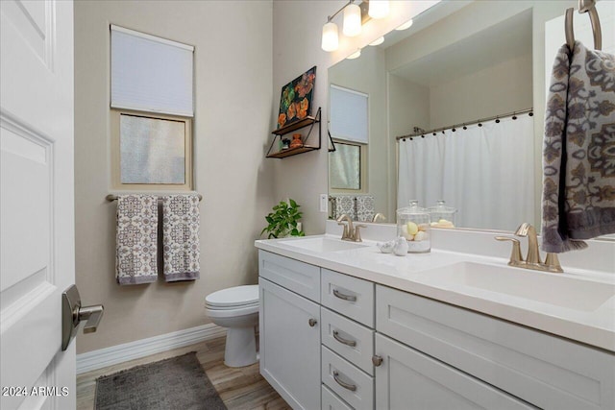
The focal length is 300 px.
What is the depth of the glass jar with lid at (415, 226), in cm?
138.6
